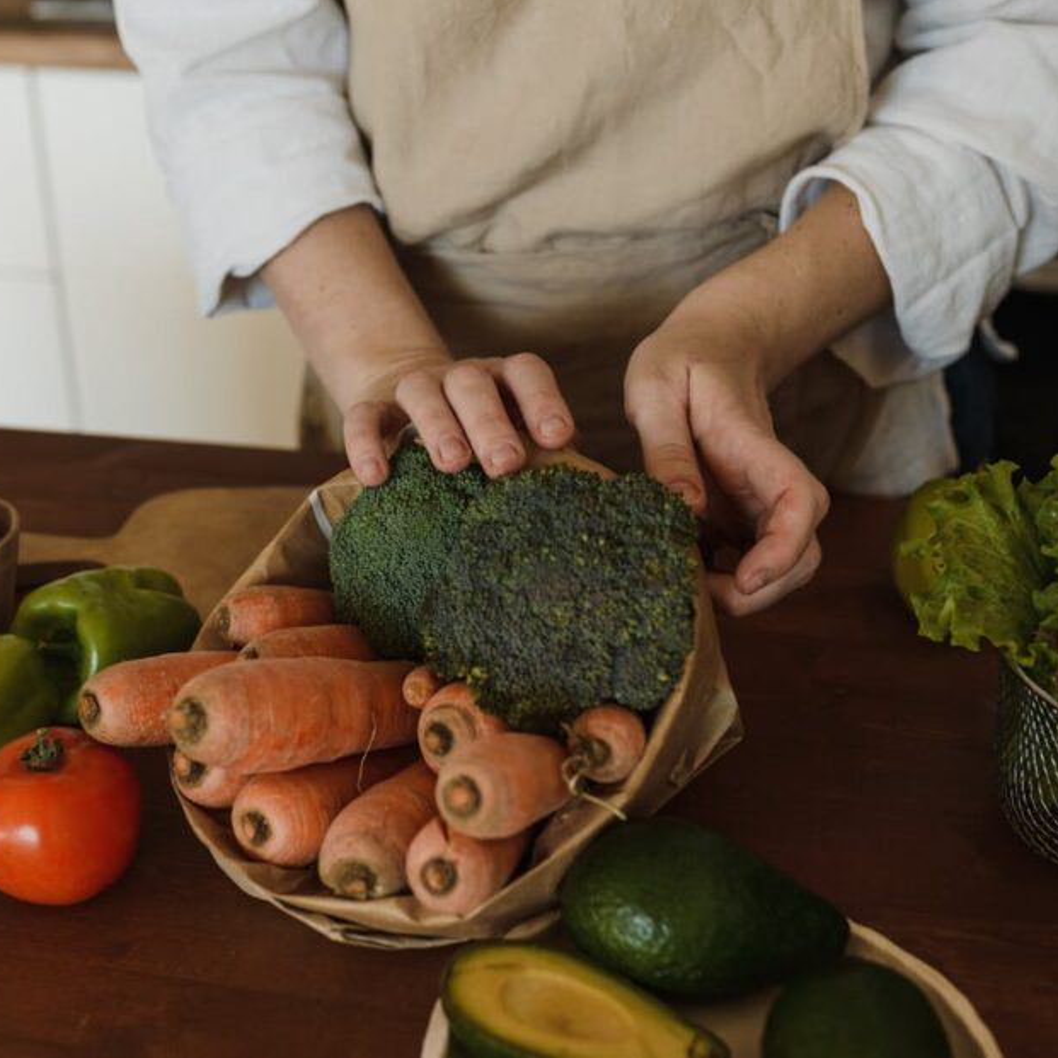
Identify the one closer to the camera: the shirt cuff at (922, 246) or the broccoli floret at (564, 597). Reply in plain English.
Answer: The broccoli floret, I think.
Planning a pinch grasp: is the broccoli floret at (564, 597) narrower than the 20 cm finger gap?
Answer: Yes
Judging by the image, how wide do you think the brown paper bag at (564, 832) is? Reply in plain English.
Answer: About 23.2 cm across.
The shirt cuff at (922, 246) less wide than 7 cm?
Answer: No
How far should the jaws open to grab the carrot at (290, 713)? Reply in plain English.
Answer: Close to 4.6 cm.
